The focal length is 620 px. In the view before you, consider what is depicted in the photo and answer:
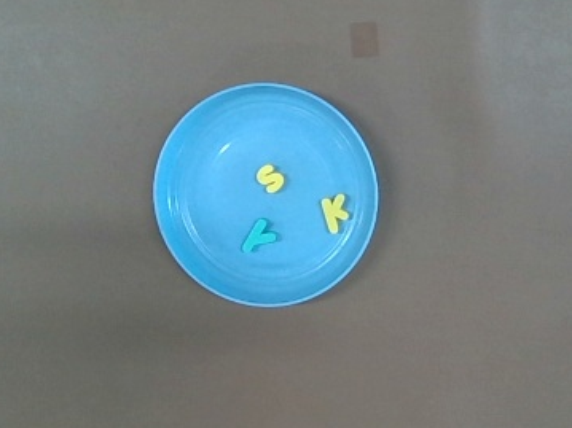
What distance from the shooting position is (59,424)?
625mm

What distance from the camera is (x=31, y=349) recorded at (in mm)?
618

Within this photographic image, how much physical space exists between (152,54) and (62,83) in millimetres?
87

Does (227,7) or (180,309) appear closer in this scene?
(227,7)

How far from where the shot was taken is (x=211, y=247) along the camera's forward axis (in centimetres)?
57.6

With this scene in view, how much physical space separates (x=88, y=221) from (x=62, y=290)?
7.2 centimetres

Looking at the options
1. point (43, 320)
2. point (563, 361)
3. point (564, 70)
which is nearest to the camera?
point (564, 70)

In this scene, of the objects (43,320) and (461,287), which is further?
(43,320)

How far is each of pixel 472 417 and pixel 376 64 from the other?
1.128ft

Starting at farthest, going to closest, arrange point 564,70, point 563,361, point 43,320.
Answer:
point 43,320, point 563,361, point 564,70

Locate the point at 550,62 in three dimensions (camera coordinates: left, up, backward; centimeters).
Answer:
(-23.2, 13.3, -52.4)

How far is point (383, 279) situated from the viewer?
56.7 cm

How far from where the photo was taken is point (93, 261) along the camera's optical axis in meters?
0.598

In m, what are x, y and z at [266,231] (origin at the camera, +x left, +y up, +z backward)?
(0.016, -0.016, -0.569)

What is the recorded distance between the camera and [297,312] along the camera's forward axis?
22.87 inches

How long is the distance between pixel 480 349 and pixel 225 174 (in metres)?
0.288

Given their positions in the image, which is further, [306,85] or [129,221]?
[129,221]

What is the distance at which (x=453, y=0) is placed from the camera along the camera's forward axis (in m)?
0.527

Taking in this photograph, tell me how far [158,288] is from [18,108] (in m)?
0.208

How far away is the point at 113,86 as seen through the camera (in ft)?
1.880

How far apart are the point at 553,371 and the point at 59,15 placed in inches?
21.97

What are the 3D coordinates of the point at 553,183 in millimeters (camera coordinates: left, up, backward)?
(-241, 27, -537)

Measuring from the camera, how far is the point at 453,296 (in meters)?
0.561
